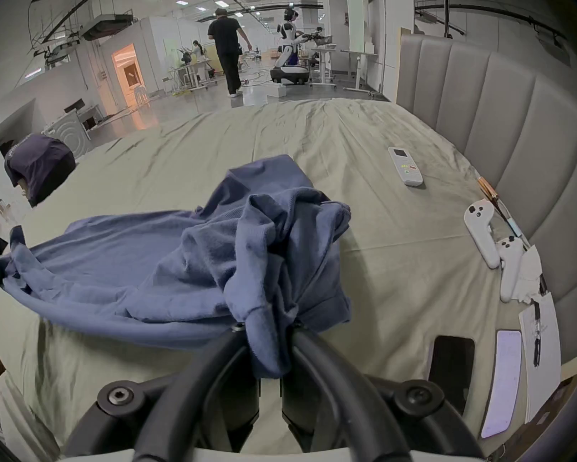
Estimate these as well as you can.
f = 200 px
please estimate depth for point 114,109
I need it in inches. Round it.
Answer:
166 in.
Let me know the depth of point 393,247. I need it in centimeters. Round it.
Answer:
27 cm.
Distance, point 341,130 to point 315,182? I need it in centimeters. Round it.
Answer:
26 cm.
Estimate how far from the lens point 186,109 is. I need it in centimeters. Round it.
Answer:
290 cm.
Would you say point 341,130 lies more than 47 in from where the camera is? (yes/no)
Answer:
No.
